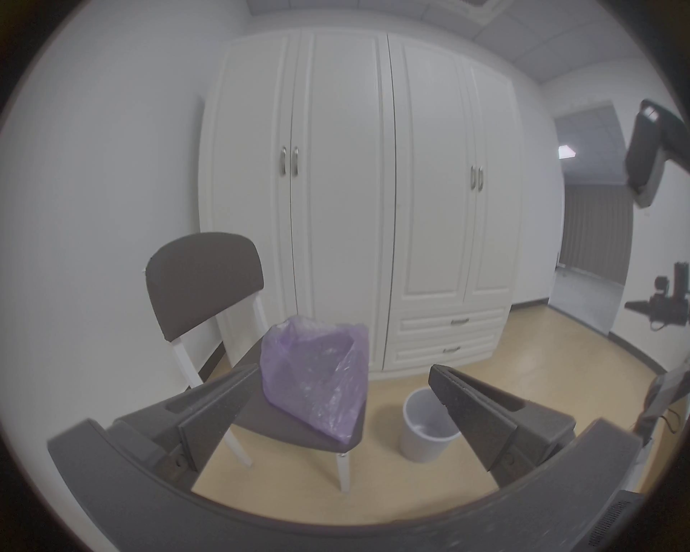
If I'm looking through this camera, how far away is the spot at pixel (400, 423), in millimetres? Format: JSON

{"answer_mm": 672}

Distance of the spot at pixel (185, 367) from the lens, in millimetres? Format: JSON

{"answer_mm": 309}

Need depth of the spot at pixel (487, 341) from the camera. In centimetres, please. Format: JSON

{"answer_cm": 93.5}

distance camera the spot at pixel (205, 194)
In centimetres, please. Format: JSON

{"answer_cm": 60.1}

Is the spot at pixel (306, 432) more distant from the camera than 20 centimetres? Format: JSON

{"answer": true}

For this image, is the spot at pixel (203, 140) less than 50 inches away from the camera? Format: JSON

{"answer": true}

